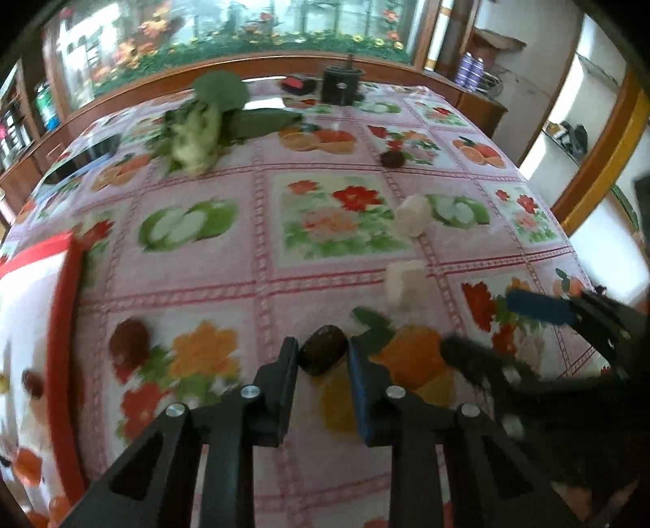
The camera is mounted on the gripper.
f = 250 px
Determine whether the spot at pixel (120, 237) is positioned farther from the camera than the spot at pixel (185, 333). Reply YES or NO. YES
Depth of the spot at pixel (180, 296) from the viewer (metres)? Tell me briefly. 0.138 m or so.
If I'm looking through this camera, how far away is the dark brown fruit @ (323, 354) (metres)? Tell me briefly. It's roughly 0.113 m from the lens.
